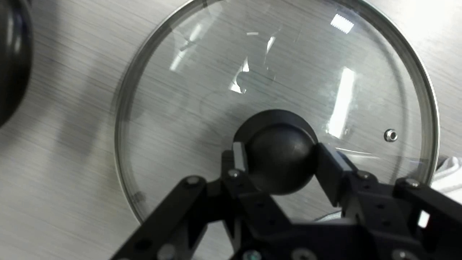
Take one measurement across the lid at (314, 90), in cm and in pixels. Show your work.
Physical size ≈ 24.2 cm
Edges: (116, 117), (427, 75)
Size in the image = √((427 - 116)² + (117 - 75)²) = 314 px
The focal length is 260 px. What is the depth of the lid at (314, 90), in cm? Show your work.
Depth = focal length × physical size / size in the image = 260 × 24.2 / 314 = 20.0 cm
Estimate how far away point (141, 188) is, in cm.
22.7
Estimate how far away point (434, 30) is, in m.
0.20
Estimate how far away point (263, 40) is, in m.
0.20
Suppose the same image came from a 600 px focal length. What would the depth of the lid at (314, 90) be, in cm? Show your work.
Depth = focal length × physical size / size in the image = 600 × 24.2 / 314 = 46.2 cm
